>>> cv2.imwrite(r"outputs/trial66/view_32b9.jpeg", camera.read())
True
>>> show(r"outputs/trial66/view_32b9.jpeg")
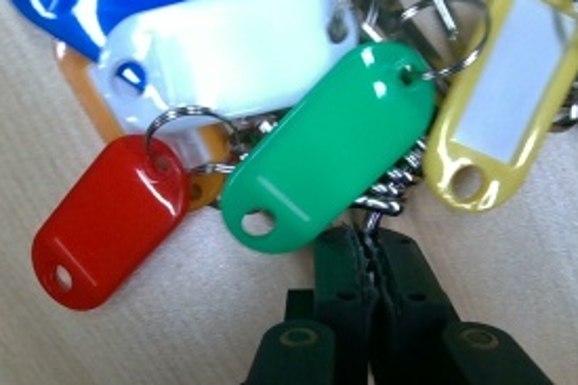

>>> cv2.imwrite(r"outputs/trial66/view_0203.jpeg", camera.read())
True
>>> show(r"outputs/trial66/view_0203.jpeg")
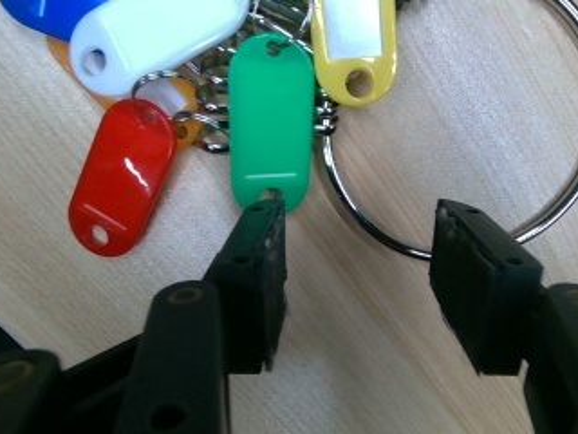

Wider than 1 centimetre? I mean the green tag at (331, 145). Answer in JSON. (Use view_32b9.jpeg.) {"estimate": true}
